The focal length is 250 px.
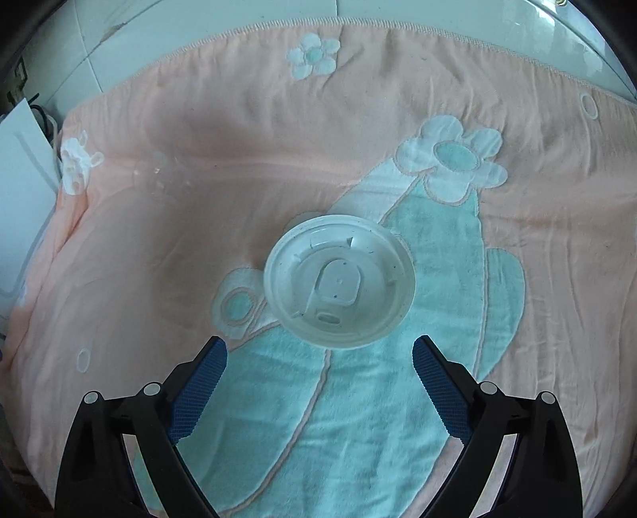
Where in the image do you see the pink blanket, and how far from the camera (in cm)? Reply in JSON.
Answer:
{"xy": [199, 247], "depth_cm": 18.8}

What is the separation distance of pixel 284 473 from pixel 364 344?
0.094m

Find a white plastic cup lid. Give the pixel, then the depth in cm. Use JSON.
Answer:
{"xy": [339, 280], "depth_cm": 16.7}

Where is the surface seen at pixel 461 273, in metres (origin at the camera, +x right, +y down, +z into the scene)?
(0.110, 0.002, 0.164)

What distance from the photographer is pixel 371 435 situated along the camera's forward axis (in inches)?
4.61

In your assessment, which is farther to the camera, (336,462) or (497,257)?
(497,257)

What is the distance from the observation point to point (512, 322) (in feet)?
0.462

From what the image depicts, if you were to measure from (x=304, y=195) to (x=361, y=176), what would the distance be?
2.20 inches

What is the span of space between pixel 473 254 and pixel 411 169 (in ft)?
0.299

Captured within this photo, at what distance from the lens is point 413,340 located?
14.4 cm

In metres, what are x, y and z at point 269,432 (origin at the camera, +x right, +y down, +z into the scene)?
(-0.029, 0.096, 0.121)

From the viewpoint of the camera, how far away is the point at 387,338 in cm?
14.6

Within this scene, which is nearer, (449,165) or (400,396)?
(400,396)

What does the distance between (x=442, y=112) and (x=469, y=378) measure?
0.166 m

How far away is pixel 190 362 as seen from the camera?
0.086m

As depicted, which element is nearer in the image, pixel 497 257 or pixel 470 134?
pixel 470 134

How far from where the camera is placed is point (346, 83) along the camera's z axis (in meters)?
0.133

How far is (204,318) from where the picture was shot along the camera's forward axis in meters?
0.158

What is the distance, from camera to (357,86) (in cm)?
13.2
